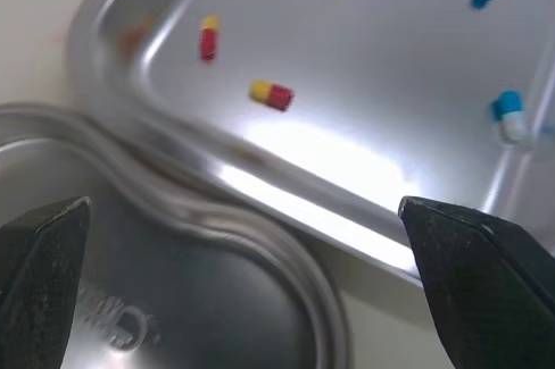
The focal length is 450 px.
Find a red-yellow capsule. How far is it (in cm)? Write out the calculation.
Location: (276, 95)
Opposite edges: (250, 88), (291, 101)
Apparent span = √((291 - 250)² + (101 - 88)²) = 43 px
Physical span ≈ 1.9 cm
Distance = focal length · physical span / apparent span = 450 · 1.9 / 43 = 19.9 cm
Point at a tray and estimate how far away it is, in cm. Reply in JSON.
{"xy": [395, 67], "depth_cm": 20.3}
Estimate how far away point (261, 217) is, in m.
0.16
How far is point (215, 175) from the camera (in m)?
0.16
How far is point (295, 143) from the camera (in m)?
0.19
